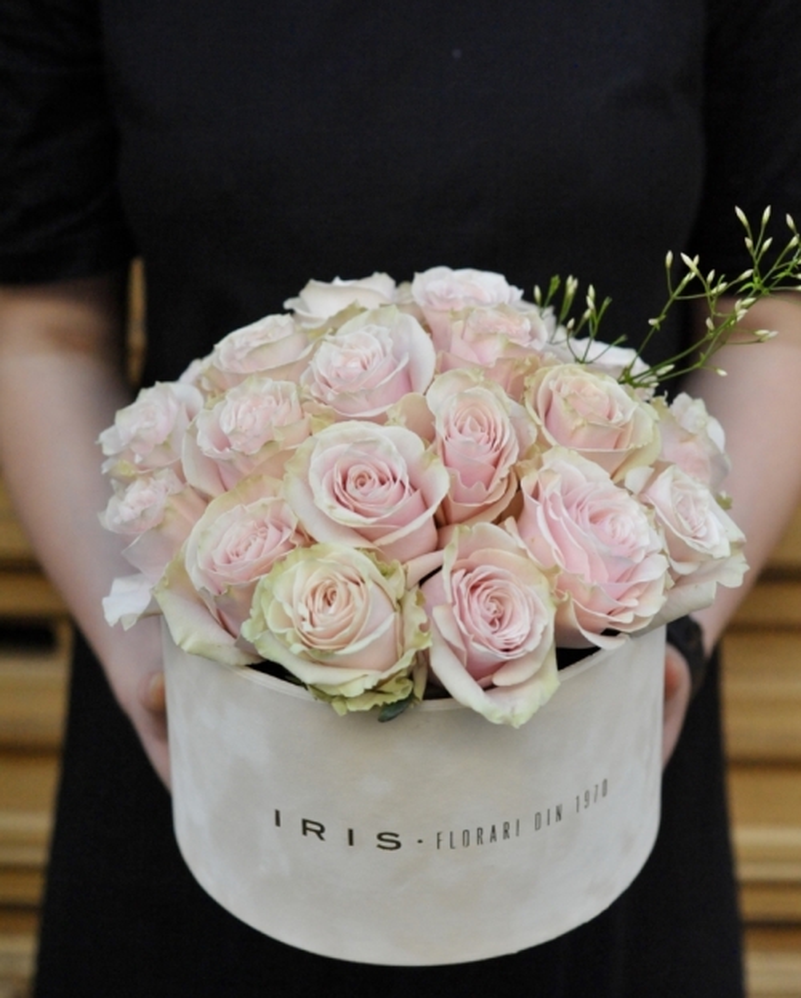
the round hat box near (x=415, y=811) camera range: 76 cm.
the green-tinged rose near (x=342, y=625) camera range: 70 cm.
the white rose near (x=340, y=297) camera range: 86 cm.
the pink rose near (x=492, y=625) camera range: 72 cm.
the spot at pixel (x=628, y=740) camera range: 80 cm.
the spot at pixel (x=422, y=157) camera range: 102 cm.
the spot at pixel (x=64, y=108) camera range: 111 cm.
